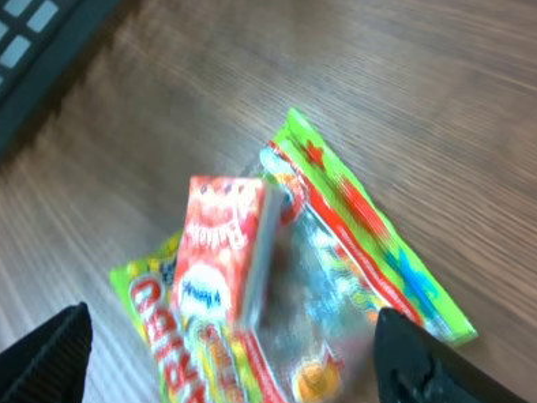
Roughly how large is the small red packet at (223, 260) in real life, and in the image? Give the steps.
Physical size ≈ 7.0 cm
Edges: (212, 319), (239, 178)
Apparent size = √((239 − 212)² + (319 − 178)²) = 144 px
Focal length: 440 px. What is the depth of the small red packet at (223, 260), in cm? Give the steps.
Depth = focal length × physical size ÷ apparent size = 440 × 7.0 ÷ 144 = 21.4 cm
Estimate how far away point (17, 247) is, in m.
0.36
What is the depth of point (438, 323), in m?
0.20
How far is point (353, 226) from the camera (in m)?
0.22
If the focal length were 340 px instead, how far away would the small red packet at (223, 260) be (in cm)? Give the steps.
Depth = focal length × physical size ÷ apparent size = 340 × 7.0 ÷ 144 = 16.5 cm
